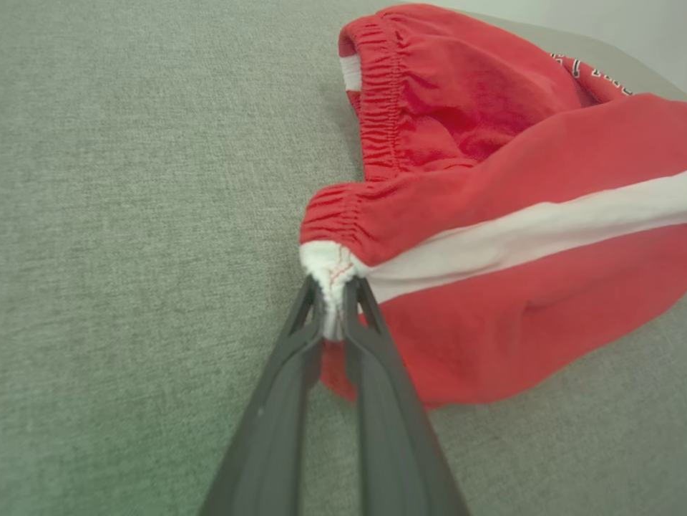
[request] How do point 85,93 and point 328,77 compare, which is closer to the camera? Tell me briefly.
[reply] Going with point 85,93.
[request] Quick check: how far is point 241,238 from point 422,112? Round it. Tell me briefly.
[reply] Looks like 4 inches.
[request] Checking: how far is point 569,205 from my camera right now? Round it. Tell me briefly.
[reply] Roughly 6 inches from the viewpoint.
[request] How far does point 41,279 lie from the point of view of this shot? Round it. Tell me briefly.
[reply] Roughly 4 inches.
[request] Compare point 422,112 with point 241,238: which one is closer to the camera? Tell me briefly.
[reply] Point 241,238 is closer.
